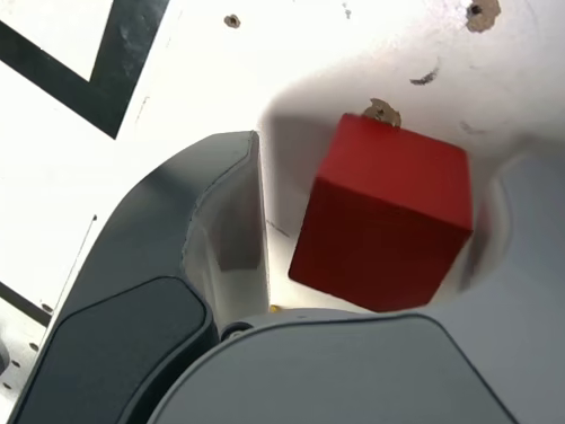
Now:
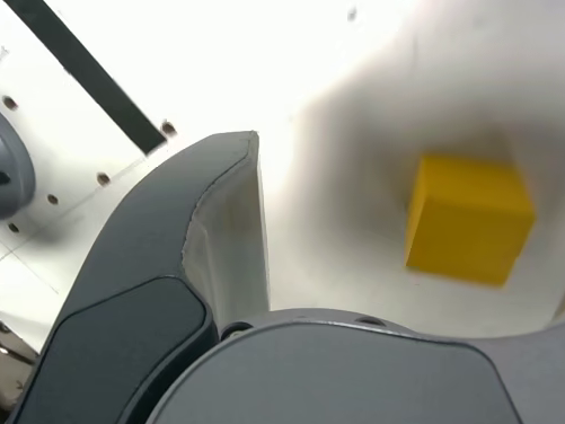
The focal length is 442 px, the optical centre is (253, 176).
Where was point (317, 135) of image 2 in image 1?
hidden
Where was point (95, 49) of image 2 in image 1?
out of view
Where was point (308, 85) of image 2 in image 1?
hidden
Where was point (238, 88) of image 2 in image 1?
[67, 275]
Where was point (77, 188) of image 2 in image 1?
[24, 355]
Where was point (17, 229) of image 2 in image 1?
[10, 387]
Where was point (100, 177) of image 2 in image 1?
[32, 345]
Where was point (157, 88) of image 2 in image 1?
[24, 282]
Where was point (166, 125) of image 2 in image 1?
[45, 305]
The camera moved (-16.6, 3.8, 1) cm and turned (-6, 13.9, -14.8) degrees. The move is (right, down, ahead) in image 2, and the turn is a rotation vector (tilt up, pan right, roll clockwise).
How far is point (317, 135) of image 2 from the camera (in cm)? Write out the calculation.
Match in image 1: hidden, so can't triangulate
Estimated depth ≈ 21.5 cm
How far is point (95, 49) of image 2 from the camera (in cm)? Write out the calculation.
Match in image 1: out of view, so can't triangulate
Estimated depth ≈ 22.4 cm
